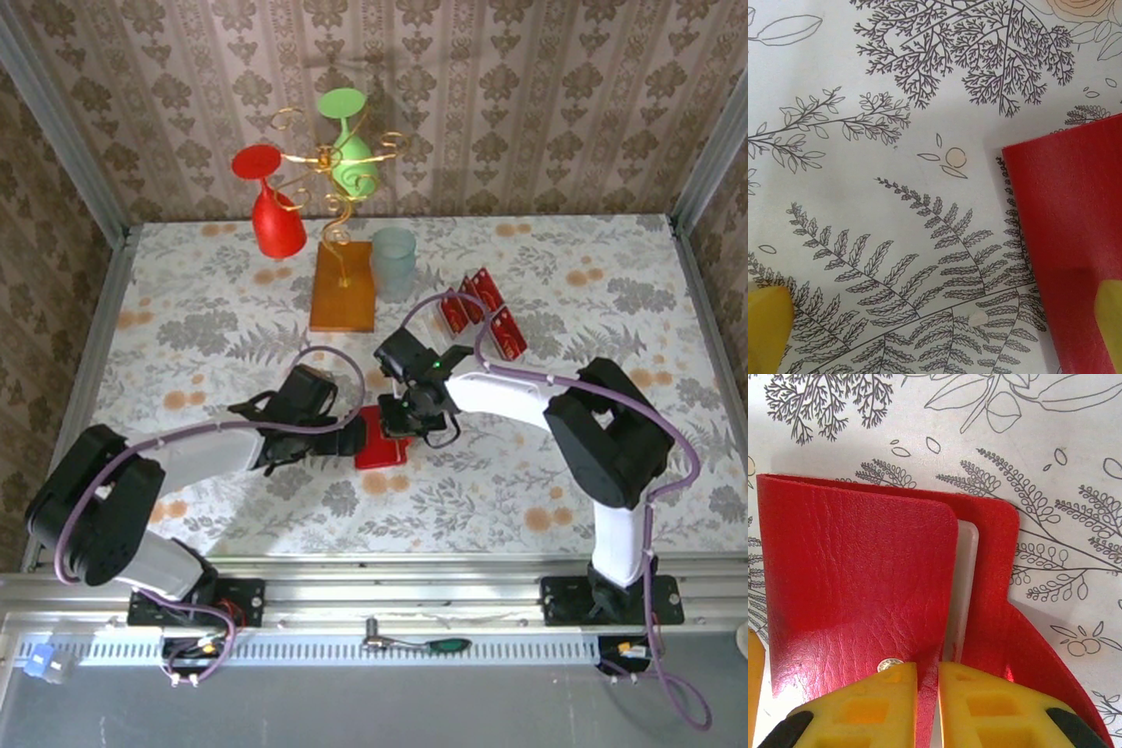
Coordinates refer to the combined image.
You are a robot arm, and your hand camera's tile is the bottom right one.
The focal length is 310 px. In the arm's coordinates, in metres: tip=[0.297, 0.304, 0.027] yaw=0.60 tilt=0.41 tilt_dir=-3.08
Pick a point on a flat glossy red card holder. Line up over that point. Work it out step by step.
Flat glossy red card holder: at (852, 584)
Where the gripper would land: (927, 676)
Offset right in the image ≈ -0.023 m
Offset up in the image ≈ 0.028 m
Image right, in the arm's axes = (cos(yaw), sin(yaw)) = (cos(0.60), sin(0.60)) = (0.825, 0.565)
Image up, in the arm's axes = (-sin(yaw), cos(yaw)) = (-0.565, 0.825)
Move = offset right × image right + offset up × image up = -0.023 × (0.825, 0.565) + 0.028 × (-0.565, 0.825) = (-0.035, 0.010) m
Target = tip + move = (0.297, 0.304) + (-0.035, 0.010) = (0.262, 0.314) m
Length of the move = √((-0.035)² + 0.010²) = 0.036 m
Lined up to begin with (within 0.02 m)? 0.036 ≥ 0.02, so no
